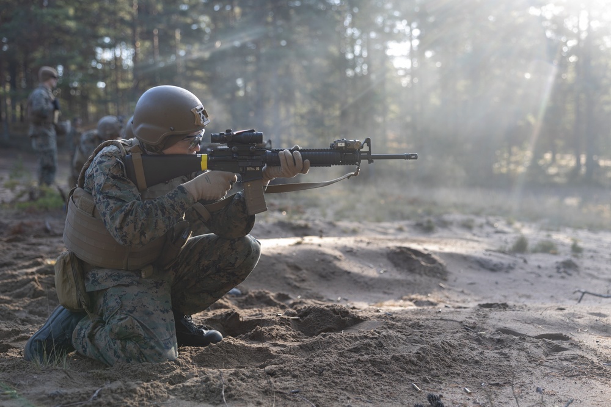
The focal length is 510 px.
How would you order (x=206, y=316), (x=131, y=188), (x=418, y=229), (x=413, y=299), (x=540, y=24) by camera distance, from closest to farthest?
(x=131, y=188) < (x=206, y=316) < (x=413, y=299) < (x=418, y=229) < (x=540, y=24)

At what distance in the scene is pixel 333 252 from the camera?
6.60 m

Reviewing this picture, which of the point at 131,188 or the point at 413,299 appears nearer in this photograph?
the point at 131,188

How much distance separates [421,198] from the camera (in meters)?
15.5

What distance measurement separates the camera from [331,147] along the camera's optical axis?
379cm

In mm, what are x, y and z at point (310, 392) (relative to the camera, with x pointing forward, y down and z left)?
(2689, 1005, -28)

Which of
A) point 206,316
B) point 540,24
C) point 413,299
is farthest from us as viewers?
point 540,24

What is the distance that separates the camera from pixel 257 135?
11.8ft

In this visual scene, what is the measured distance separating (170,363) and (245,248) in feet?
3.52

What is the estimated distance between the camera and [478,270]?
6.78 m

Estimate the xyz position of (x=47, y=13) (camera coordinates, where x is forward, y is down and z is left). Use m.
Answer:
(24.02, -9.03, 12.24)

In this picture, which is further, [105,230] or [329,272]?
[329,272]

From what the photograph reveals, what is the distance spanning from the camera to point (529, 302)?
17.5ft

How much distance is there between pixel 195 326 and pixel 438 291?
3.18 meters

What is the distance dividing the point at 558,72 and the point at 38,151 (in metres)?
24.8

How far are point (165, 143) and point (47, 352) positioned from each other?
1.54 m

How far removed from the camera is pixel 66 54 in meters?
25.2

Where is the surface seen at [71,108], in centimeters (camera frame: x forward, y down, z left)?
(3164, -597, 1464)

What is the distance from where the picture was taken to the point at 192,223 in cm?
399

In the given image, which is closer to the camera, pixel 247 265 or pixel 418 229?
pixel 247 265

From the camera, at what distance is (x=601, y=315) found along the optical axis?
4332 mm

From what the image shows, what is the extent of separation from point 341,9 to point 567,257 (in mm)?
20101

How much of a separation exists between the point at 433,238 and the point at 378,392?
20.8 feet
